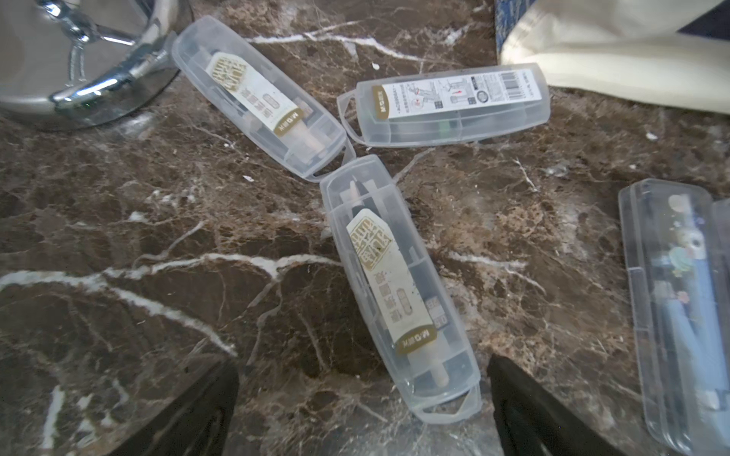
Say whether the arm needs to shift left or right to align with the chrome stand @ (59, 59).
Aligning the TCP with the chrome stand @ (59, 59) requires a shift to the left.
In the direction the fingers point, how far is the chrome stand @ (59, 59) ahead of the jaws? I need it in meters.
The forward offset of the chrome stand @ (59, 59) from the gripper's fingertips along the approach axis is 0.125 m.
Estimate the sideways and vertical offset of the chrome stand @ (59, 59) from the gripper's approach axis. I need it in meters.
The in-plane displacement from the gripper axis to the chrome stand @ (59, 59) amounts to 0.190 m to the left and 0.104 m up.
